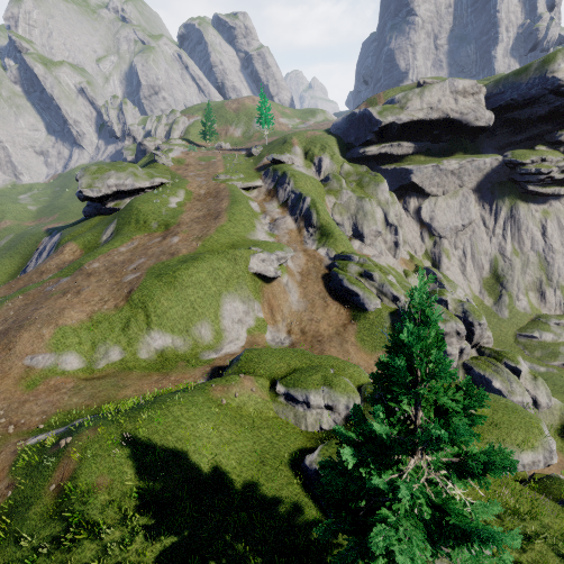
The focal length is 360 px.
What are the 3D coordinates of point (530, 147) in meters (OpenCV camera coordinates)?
(43.41, -23.62, 62.85)

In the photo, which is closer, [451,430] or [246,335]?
[451,430]

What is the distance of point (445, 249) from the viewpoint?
203 feet

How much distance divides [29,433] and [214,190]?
38559 mm

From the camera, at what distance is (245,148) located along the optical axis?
72.3 m

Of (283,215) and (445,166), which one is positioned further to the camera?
(445,166)

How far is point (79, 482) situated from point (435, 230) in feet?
199

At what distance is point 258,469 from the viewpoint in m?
18.6

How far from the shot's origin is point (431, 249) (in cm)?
6234

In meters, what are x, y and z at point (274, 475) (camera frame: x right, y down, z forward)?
(-0.40, 9.57, 18.41)

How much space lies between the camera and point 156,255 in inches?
1449

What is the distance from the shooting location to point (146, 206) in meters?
46.3

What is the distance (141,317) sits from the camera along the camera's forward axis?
30.8 metres

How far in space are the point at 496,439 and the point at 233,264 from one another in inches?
943

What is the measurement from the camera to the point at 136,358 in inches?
1147

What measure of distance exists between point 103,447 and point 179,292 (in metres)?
16.3

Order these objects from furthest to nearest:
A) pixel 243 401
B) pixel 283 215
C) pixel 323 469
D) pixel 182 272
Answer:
pixel 283 215 → pixel 182 272 → pixel 243 401 → pixel 323 469

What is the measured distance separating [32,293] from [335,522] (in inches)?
1423

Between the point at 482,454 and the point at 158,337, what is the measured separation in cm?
2616

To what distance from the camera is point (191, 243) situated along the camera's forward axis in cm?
3882

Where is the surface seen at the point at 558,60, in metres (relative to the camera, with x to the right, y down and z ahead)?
(43.74, -35.23, 56.23)

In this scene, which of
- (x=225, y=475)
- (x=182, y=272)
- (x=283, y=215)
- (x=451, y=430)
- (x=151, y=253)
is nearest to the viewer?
(x=451, y=430)

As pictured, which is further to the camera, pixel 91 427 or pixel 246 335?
pixel 246 335
